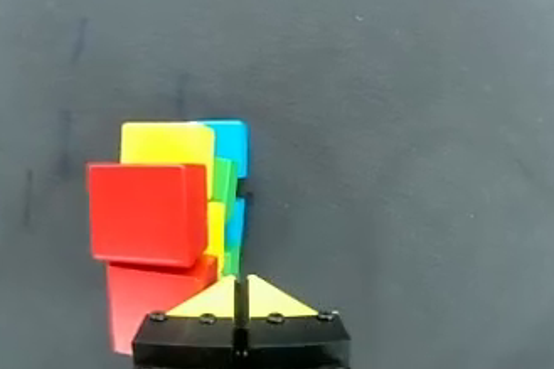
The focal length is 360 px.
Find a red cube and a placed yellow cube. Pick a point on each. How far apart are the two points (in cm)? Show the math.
Red cube: at (147, 206), depth ≈ 10.3 cm
Placed yellow cube: at (147, 142), depth ≈ 13.4 cm
Offset in the image plane ≈ 2.1 cm
Depth offset = 13.4 - 10.3 = 3.1 cm
Total distance = √(offset in the image plane² + depth offset²) = √(2.1² + 3.1²) = 3.7 cm
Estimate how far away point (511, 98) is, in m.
0.196
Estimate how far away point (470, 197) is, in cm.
19.6
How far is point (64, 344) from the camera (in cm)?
21.9
